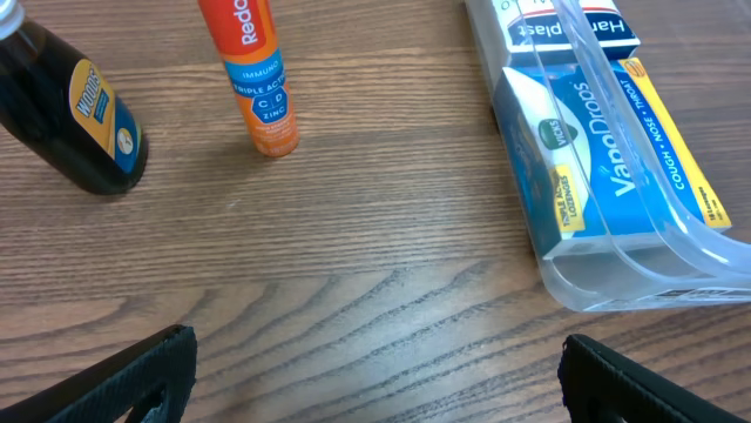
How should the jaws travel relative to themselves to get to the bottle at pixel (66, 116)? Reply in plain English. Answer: Along the gripper's own axes, the bottle at pixel (66, 116) is offset from the fingertips by 5.3 in to the left, 1.5 in up and 3.7 in forward.
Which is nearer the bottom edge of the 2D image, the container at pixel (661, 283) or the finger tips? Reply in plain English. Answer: The finger tips are closer to the bottom edge than the container at pixel (661, 283).
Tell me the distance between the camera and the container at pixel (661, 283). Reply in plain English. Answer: In camera coordinates, the container at pixel (661, 283) has a depth of 6.0 in.
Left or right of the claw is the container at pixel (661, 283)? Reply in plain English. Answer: To bring the tool in line with the container at pixel (661, 283), nudge it right.
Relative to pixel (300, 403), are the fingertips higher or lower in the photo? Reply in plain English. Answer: The fingertips are higher in the photo.
